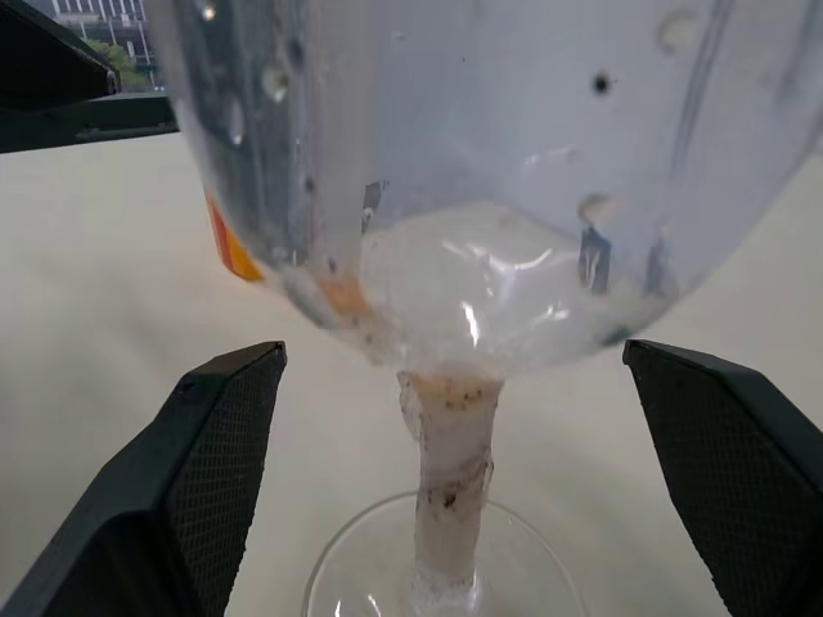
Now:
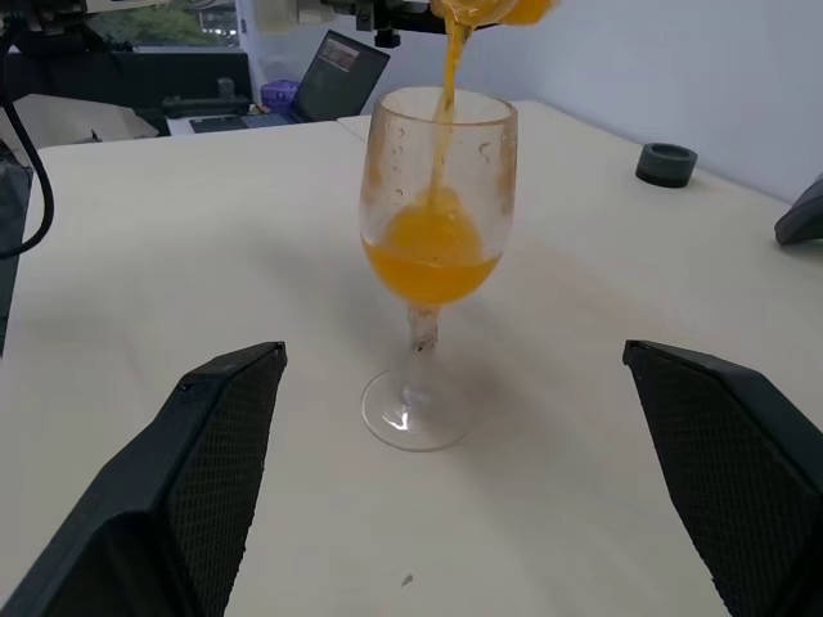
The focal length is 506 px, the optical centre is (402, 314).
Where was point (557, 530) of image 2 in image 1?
out of view
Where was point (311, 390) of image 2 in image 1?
hidden
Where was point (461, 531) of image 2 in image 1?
out of view
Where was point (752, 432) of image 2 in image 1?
on the gripper
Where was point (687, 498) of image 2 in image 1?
on the gripper
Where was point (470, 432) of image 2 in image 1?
out of view
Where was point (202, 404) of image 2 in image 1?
on the gripper
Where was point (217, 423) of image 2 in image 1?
on the gripper
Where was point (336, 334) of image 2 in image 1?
hidden
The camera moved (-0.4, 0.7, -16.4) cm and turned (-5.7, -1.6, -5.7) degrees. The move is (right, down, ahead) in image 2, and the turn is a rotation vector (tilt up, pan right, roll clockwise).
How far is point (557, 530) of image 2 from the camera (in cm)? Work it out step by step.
Match in image 1: out of view, so can't triangulate
Estimated depth ≈ 24.0 cm
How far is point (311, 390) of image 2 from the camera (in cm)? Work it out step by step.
Match in image 1: hidden, so can't triangulate
Estimated depth ≈ 29.6 cm
